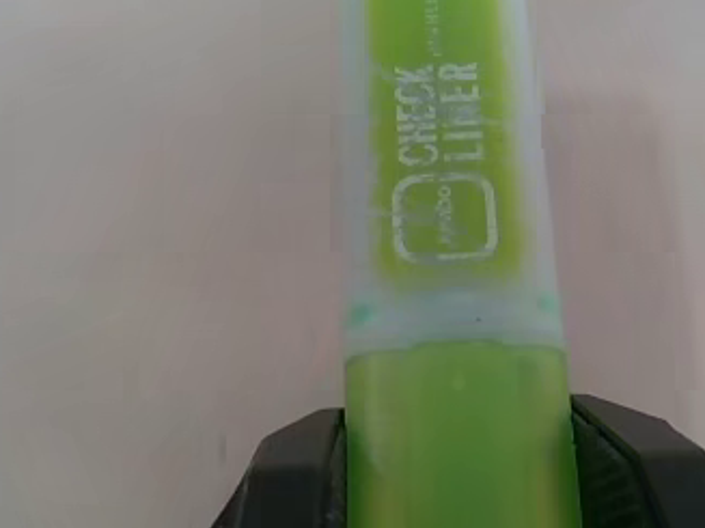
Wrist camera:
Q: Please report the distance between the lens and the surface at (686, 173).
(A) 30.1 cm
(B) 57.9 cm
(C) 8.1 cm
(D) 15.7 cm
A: (D)
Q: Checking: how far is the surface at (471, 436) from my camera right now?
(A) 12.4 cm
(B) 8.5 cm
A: (B)
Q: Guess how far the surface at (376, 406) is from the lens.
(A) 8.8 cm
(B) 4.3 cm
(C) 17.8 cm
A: (A)
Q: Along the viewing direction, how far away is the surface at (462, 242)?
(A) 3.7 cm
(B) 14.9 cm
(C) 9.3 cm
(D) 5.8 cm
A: (C)
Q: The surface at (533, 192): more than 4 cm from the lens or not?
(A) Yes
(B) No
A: (A)
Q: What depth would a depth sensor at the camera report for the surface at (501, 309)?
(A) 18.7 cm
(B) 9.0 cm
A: (B)
